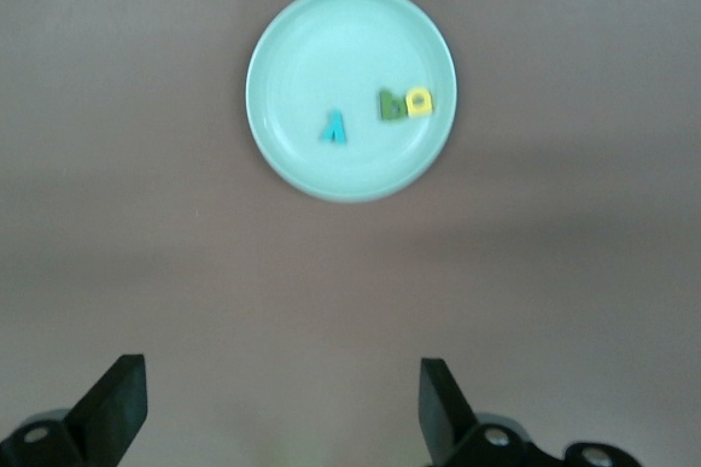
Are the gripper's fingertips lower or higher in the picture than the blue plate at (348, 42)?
lower
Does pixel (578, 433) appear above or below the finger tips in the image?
below
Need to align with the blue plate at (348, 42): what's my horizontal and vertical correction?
4.2 centimeters right, 17.4 centimeters up
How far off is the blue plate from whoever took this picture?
44.2 centimeters
